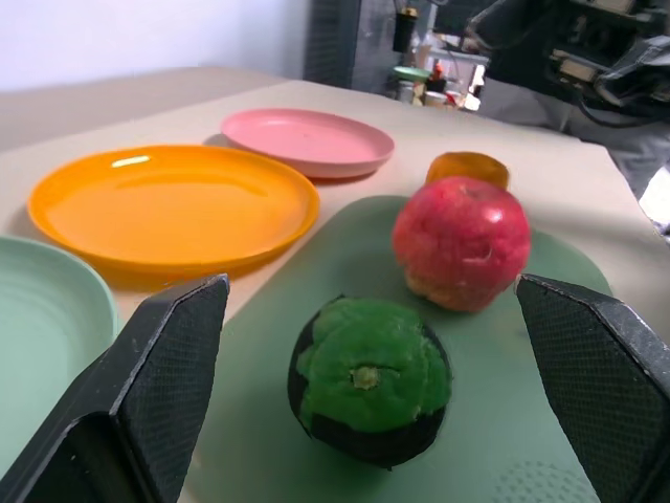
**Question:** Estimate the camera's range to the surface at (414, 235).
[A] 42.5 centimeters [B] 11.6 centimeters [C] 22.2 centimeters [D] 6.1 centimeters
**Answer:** [C]

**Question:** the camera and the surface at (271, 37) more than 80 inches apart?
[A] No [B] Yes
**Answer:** [A]

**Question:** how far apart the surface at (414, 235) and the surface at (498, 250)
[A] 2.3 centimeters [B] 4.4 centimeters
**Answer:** [B]

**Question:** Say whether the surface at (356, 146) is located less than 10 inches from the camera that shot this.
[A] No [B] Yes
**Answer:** [A]

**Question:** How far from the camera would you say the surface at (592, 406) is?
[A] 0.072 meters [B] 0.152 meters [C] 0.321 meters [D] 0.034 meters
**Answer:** [A]

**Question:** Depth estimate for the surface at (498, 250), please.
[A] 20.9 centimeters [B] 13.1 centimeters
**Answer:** [A]

